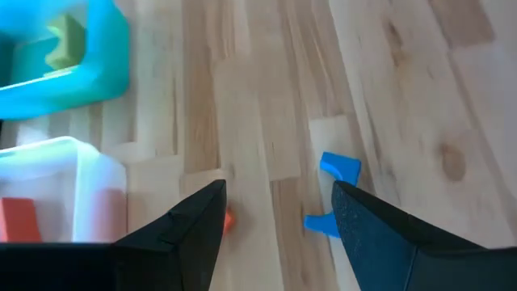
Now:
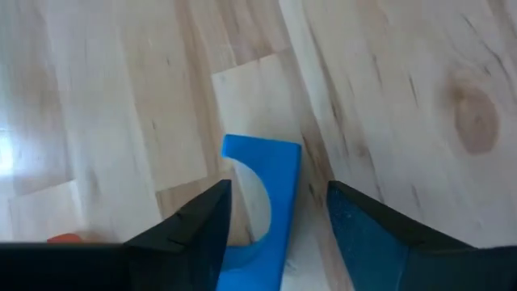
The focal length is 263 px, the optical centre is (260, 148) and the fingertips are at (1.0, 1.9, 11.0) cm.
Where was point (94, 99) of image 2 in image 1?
[238, 126]
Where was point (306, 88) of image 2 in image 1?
[361, 135]
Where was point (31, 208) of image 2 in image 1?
[193, 182]
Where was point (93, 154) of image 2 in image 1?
[233, 155]
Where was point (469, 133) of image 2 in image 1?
[450, 171]
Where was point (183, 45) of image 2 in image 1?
[293, 104]
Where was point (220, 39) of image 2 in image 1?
[315, 103]
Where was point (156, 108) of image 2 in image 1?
[274, 136]
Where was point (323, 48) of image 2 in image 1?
[372, 115]
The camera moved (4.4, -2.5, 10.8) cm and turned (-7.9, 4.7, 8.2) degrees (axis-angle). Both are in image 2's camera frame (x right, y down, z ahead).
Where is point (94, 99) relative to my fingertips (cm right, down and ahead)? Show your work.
In image 1: (238, 126)
Lens distortion: small
Corrected for the turn = (238, 126) rotated by (7.9, -4.7, -8.2) degrees = (210, 94)
Shift in x = 210 − 94 = 116 px
Pixels from centre = 210 − 260 = -50 px
Depth = (focal length × move right − pixels from centre × move ahead) / shift = (263 × 4.4 − (-50) × 10.8) / 116 = (1157.2 − (-540)) / 116 = 1697.2 / 116 = 14.6 cm
Right of the camera = (x − centre x) × depth / focal length = (94 − 260) × 14.6 / 263 = -9.2 cm
Down from the camera = (y − centre y) × depth / focal length = (99 − 148) × 14.6 / 263 = -2.7 cm
From the fingertips = (right, down, depth) − fingertips = (-9.2, -2.7, 14.6) − (1.0, 1.9, 11.0) = (-10.2, -4.6, 3.6) cm
Would closing now pinch that exact spot? no
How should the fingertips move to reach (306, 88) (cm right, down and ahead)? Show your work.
In image 1: (361, 135)
Lens distortion: small, but the shift is too small to rely on once the turn is undone
Depth by eye ≈ 12.5 cm
Right of the camera = (x − centre x) × depth / focal length = (306 − 260) × 12.5 / 263 = 2.2 cm
Down from the camera = (y − centre y) × depth / focal length = (88 − 148) × 12.5 / 263 = -2.9 cm
From the fingertips = (right, down, depth) − fingertips = (2.2, -2.9, 12.5) − (1.0, 1.9, 11.0) = (1.2, -4.8, 1.5) cm
Would closing now pinch that exact spot? no
